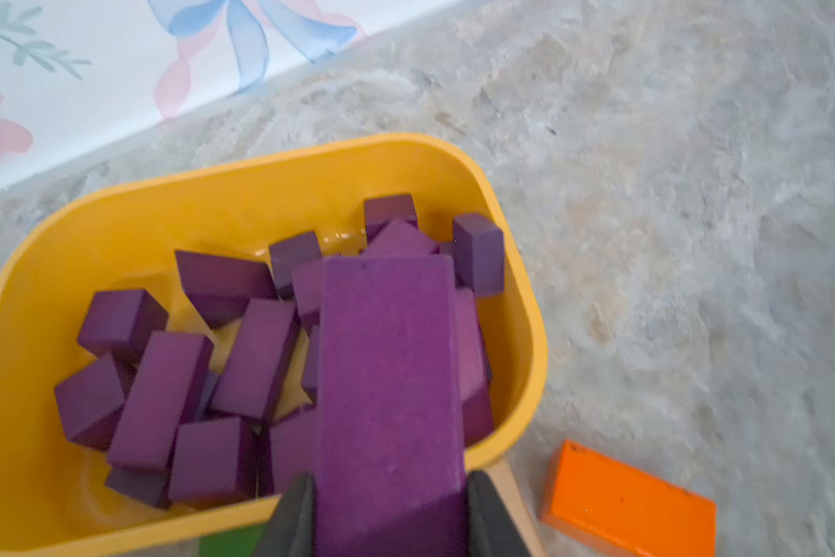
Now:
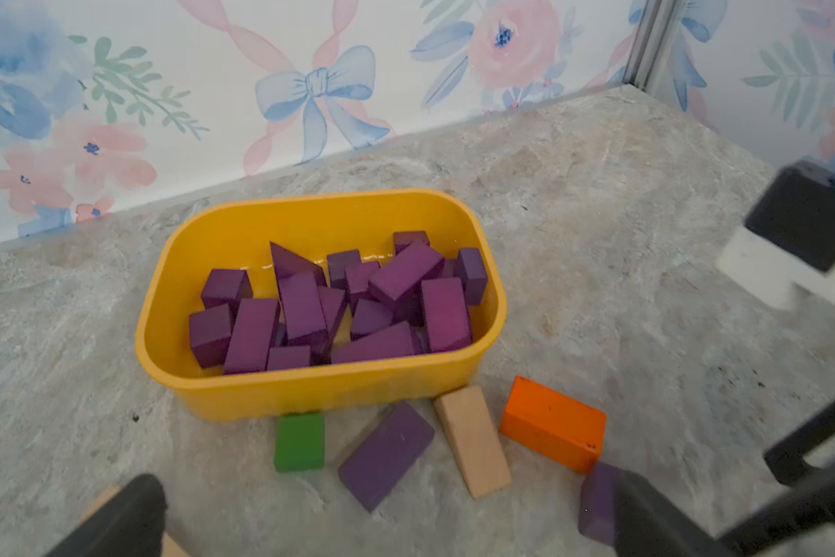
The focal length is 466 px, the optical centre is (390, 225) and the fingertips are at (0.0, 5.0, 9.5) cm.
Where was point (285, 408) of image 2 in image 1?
[209, 534]
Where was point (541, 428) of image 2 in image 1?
[611, 540]
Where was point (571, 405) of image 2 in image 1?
[657, 492]
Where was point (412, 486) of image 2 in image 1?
out of view
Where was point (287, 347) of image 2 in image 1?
[208, 421]
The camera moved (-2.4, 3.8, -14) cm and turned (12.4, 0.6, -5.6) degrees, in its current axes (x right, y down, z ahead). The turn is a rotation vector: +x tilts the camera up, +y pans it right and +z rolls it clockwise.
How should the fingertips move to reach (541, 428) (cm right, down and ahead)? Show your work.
In image 1: (611, 540)
Lens distortion: small
Without the rotation = (611, 540) rotated by (-12.4, -0.6, 5.6) degrees = (607, 739)
Shift in y = 739 - 428 = 311 px
Pixels from centre = 739 - 225 = 514 px
Depth = (focal length * move down - pixels from centre * move ahead) / shift = (466 * 3.8 - 514 * (-14)) / 311 = (1770.8 - (-7196)) / 311 = 8966.8 / 311 = 28.8 cm
Right of the camera: about 9.4 cm
Down from the camera: about 11.7 cm
From the fingertips = (right, down, depth) - fingertips = (9.4, 11.7, 28.8) - (0.0, 5.0, 9.5) = (9.4, 6.7, 19.3) cm
Between the fingers? no
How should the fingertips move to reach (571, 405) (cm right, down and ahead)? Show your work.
In image 1: (657, 492)
Lens distortion: small
Without the rotation = (657, 492) rotated by (-12.4, -0.6, 5.6) degrees = (660, 677)
Shift in y = 677 - 405 = 272 px
Pixels from centre = 677 - 225 = 452 px
Depth = (focal length * move down - pixels from centre * move ahead) / shift = (466 * 3.8 - 452 * (-14)) / 272 = (1770.8 - (-6328)) / 272 = 8098.8 / 272 = 29.8 cm
Right of the camera: about 11.6 cm
Down from the camera: about 10.7 cm
From the fingertips = (right, down, depth) - fingertips = (11.6, 10.7, 29.8) - (0.0, 5.0, 9.5) = (11.6, 5.7, 20.3) cm
Between the fingers? no
